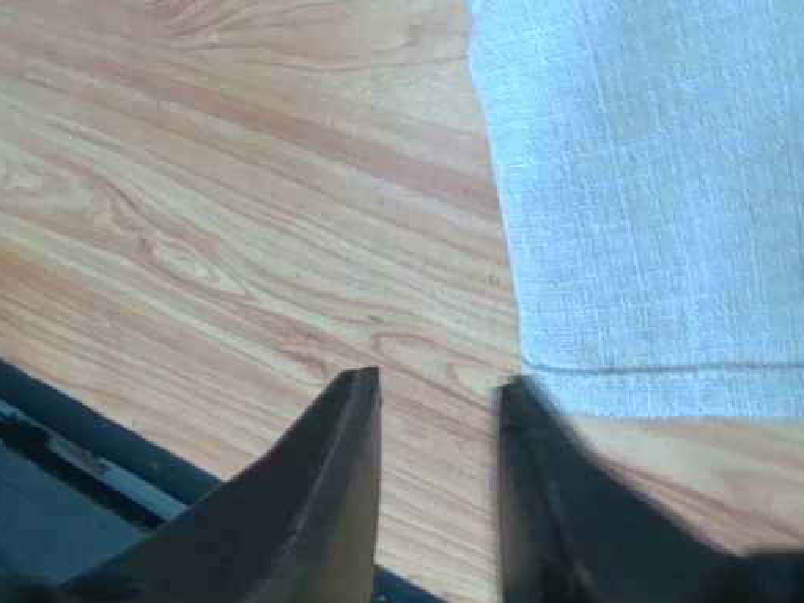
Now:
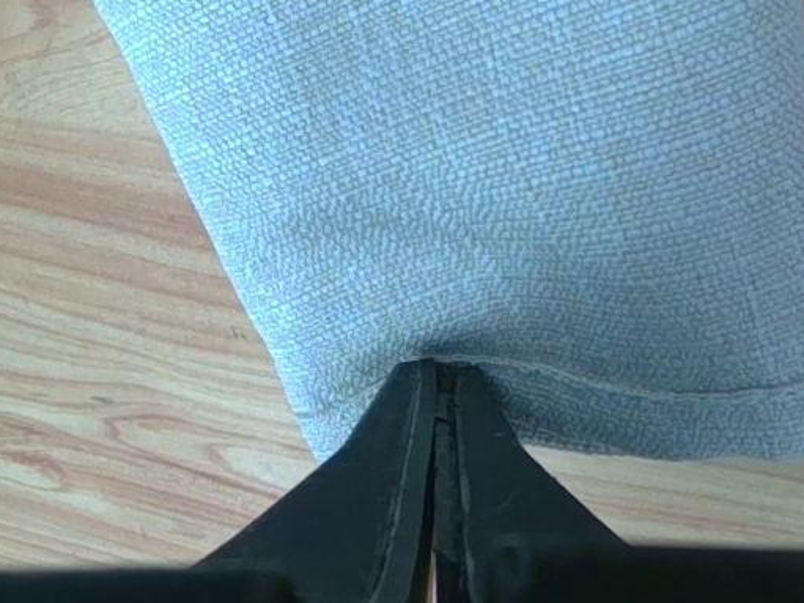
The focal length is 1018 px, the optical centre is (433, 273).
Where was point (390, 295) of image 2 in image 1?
[627, 251]
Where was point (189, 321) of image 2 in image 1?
[458, 267]
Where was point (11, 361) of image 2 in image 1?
[313, 280]
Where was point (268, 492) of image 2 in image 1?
[484, 405]
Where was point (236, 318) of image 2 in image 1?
[496, 270]
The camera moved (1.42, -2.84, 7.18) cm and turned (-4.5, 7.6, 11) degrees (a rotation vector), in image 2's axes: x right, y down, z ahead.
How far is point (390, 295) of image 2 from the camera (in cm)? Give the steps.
Same point in image 1: (627, 251)
Lens distortion: small
Corrected for the turn = (627, 251) rotated by (4.5, -7.6, -11) degrees = (476, 149)
Parallax in y = 149 − 295 = -146 px
Pixels from centre = 149 − 273 = -124 px
Depth = (focal length × move down − pixels from centre × move ahead) ÷ parallax = (1018 × (-2.84) − (-124) × 7.18) ÷ (-146) = (-2891.12 − (-890.32)) ÷ (-146) = -2000.8 ÷ (-146) = 13.7 cm
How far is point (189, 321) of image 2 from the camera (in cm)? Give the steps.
Same point in image 1: (458, 267)
Lens distortion: small
Corrected for the turn = (458, 267) rotated by (4.5, -7.6, -11) degrees = (314, 195)
Parallax in y = 195 − 321 = -126 px
Pixels from centre = 195 − 273 = -78 px
Depth = (focal length × move down − pixels from centre × move ahead) ÷ parallax = (1018 × (-2.84) − (-78) × 7.18) ÷ (-126) = (-2891.12 − (-560.04)) ÷ (-126) = -2331.08 ÷ (-126) = 18.5 cm
